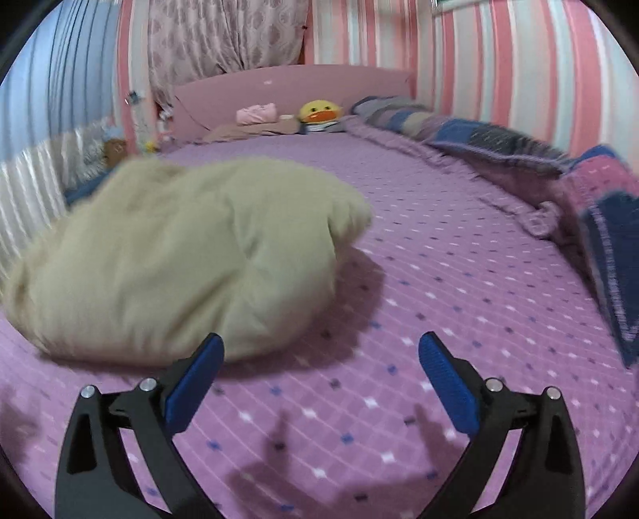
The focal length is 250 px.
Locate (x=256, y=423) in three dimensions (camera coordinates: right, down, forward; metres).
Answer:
(-0.044, 0.110, 0.139)

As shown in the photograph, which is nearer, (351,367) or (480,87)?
(351,367)

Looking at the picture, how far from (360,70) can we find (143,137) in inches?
74.30

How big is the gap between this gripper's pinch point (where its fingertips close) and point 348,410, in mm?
71

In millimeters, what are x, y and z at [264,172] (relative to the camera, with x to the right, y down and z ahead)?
(-43, -70, 178)

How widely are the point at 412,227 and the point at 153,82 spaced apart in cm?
223.4

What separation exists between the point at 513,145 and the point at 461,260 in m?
0.423

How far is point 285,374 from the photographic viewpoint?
0.172 meters

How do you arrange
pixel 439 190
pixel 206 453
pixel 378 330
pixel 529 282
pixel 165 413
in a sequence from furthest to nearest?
pixel 439 190 > pixel 529 282 > pixel 378 330 > pixel 206 453 > pixel 165 413

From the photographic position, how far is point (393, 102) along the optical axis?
1.296 meters

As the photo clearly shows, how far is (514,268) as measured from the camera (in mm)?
269

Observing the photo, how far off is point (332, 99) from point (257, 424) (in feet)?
6.184

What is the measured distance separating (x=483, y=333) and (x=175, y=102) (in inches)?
86.64

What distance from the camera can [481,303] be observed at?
225 millimetres

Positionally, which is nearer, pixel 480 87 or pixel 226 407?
pixel 226 407

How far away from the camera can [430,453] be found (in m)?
0.114

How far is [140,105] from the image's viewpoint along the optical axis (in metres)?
1.337

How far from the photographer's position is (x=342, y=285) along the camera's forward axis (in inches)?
10.12

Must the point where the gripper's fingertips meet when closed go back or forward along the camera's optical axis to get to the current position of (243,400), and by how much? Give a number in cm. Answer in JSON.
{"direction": "forward", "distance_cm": 2.3}

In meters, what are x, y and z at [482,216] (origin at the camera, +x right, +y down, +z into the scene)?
(0.315, -0.089, 0.401)

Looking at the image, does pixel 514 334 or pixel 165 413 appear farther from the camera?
pixel 514 334

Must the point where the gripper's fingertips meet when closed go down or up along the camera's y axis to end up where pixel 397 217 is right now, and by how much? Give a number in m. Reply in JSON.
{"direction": "up", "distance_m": 0.112}

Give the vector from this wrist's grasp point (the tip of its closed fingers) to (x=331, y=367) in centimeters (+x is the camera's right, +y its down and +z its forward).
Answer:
(0.7, 4.4, 4.9)

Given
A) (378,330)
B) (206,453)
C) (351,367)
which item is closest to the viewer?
(206,453)

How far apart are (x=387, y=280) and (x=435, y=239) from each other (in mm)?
131

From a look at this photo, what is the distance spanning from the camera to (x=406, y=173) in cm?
60.9

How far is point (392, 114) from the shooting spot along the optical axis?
1.050 metres
